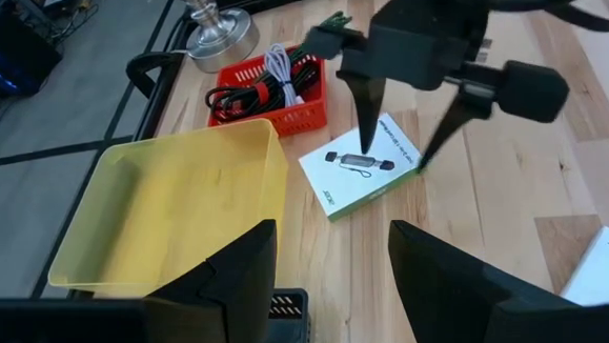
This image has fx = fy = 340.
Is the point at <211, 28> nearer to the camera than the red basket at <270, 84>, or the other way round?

the red basket at <270, 84>

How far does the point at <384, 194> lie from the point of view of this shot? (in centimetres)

36.0 cm

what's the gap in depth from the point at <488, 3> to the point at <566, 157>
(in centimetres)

10.0 cm

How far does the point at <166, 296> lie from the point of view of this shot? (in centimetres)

6.0 cm

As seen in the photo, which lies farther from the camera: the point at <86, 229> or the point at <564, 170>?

the point at <86, 229>

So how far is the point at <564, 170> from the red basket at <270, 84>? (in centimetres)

33.3 cm

